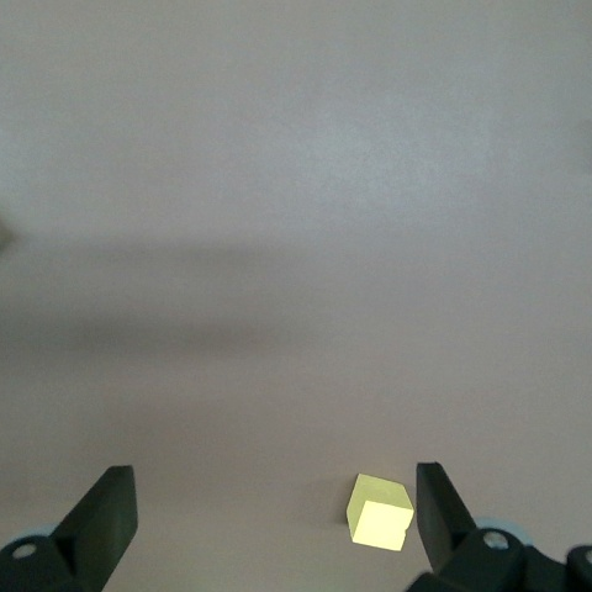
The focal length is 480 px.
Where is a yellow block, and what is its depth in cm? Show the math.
Pixel: (379, 511)
Edge pixels: (371, 547), (388, 480)
Apparent span = sqrt((388 - 371)^2 + (547 - 480)^2) = 69 px
Real span ≈ 8.2 cm
Depth = focal length * real span / apparent span = 480 * 8.2 / 69 = 57.0 cm
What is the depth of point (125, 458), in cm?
60.5
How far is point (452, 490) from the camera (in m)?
0.127
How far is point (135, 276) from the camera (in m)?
0.560
